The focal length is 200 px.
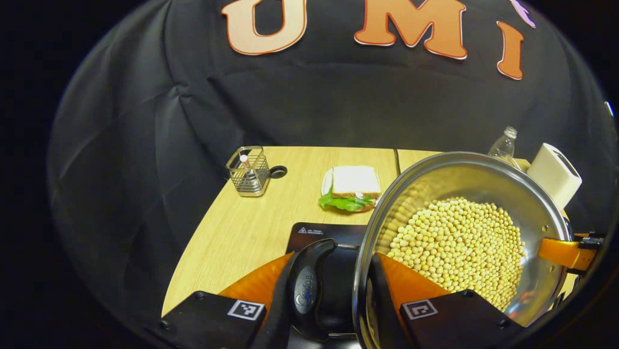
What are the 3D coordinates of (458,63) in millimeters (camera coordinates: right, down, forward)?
(446, -396, 349)

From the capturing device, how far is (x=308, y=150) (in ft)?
2.14

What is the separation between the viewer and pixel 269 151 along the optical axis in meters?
0.67

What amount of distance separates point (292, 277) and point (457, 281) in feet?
0.52

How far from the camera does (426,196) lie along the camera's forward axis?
182 mm

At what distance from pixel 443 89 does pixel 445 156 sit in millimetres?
491

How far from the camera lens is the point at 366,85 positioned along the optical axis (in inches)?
20.28

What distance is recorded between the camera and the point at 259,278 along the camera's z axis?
101 millimetres

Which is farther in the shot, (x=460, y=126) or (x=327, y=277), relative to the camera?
(x=460, y=126)

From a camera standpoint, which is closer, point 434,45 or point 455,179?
point 455,179

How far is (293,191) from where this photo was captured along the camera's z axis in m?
0.49

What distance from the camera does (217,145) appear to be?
0.78 m

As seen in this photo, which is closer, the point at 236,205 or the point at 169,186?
the point at 236,205

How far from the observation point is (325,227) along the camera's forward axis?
33.6 centimetres

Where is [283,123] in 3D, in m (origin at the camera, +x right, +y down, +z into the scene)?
(-0.102, -0.219, 0.693)

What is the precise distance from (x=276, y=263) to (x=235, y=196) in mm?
402

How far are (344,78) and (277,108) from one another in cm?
26.9

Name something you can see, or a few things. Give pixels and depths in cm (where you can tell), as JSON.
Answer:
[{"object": "wire basket", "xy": [249, 171]}, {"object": "steel pot", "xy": [428, 183], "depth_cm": 17.3}, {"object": "black induction cooktop", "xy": [323, 234], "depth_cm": 32.3}]
